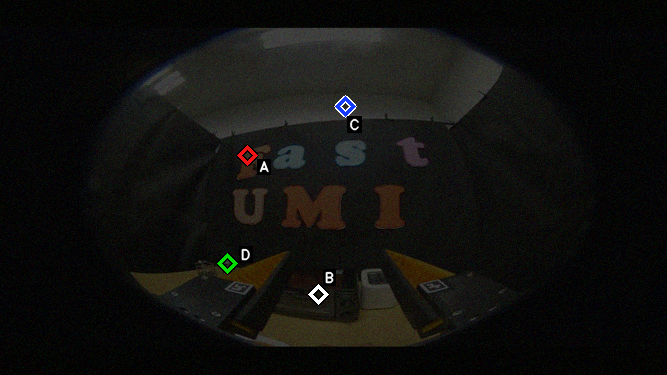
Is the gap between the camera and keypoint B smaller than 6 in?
no

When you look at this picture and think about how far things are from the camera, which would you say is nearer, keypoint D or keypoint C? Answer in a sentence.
Of keypoint D and keypoint C, the lower depth value goes to keypoint D.

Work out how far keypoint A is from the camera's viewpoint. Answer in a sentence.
The image puts keypoint A at a depth of 45 in.

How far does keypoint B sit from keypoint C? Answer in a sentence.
Taking depth into account, keypoint C and keypoint B are 98 in apart.

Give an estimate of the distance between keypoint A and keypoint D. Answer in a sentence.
The vector from keypoint A to keypoint D has a length of 36 in.

